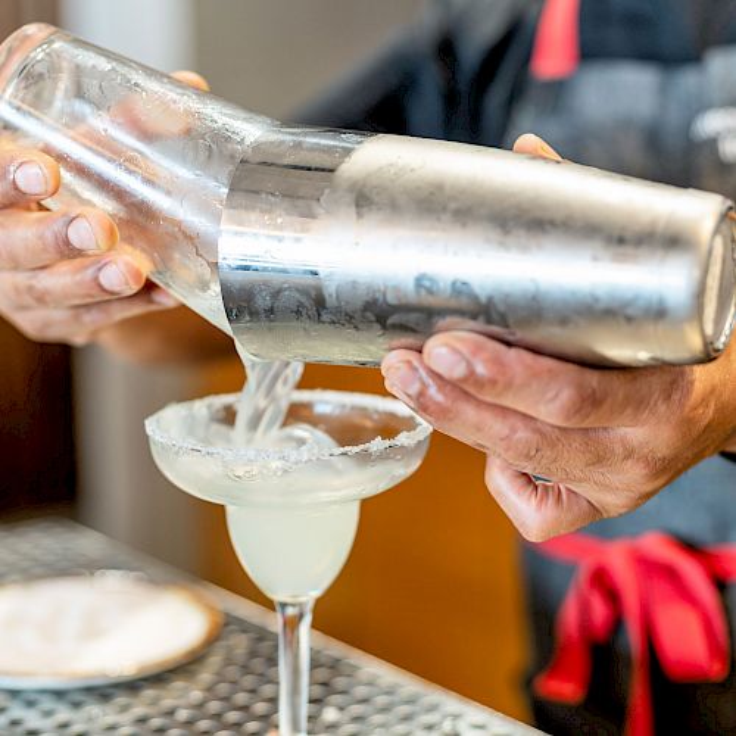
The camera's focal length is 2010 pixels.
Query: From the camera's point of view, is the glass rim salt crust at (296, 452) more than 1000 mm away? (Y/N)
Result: N
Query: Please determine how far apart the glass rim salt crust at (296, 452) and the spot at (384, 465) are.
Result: That's roughly 40 mm.
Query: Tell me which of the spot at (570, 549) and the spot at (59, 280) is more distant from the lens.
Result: It's the spot at (570, 549).
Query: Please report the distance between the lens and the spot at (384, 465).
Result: Looks like 764 mm.
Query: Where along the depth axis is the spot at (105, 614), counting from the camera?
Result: Maybe 940 mm.
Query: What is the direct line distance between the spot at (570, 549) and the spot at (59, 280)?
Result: Approximately 327 mm.
